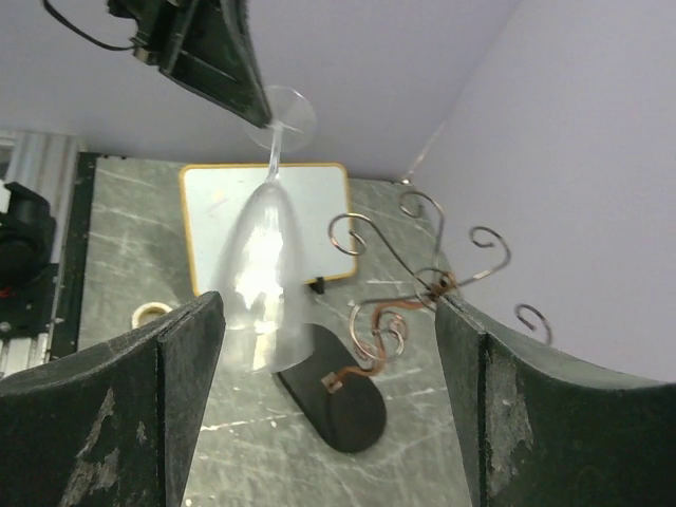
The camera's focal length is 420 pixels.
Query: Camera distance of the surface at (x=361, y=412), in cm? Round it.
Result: 64 centimeters.
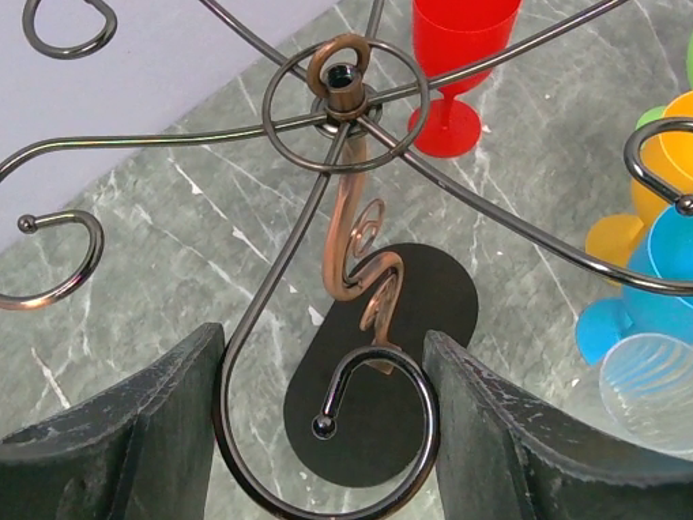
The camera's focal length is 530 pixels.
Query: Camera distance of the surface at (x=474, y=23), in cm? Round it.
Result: 46 centimeters.
